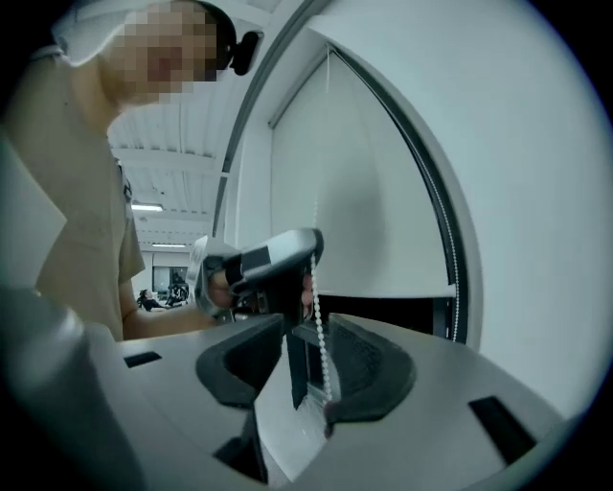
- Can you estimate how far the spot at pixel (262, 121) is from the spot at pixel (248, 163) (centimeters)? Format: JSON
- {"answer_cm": 53.7}
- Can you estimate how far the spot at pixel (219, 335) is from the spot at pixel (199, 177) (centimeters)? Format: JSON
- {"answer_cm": 269.9}
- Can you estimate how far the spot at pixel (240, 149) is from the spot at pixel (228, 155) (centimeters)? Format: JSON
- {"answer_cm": 43.9}
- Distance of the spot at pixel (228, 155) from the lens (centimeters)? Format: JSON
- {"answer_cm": 159.0}
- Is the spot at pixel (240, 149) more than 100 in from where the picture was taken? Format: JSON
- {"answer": false}
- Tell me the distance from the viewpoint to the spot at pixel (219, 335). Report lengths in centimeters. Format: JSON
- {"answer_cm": 6.5}
